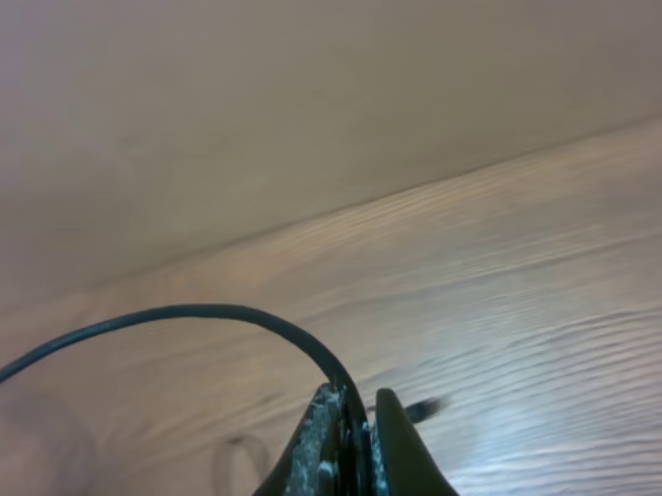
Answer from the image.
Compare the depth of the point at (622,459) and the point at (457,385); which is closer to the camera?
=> The point at (622,459).
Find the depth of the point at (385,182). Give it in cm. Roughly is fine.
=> ~65 centimetres.
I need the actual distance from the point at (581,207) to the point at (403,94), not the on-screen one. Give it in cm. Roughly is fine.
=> ~27 centimetres.
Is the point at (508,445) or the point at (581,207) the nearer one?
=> The point at (508,445).
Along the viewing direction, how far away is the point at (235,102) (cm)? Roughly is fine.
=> ~51 centimetres.
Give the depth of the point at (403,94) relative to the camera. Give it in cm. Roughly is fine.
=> ~52 centimetres.
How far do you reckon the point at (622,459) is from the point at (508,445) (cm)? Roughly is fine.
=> ~11 centimetres.
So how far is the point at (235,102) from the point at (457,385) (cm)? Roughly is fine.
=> ~41 centimetres.
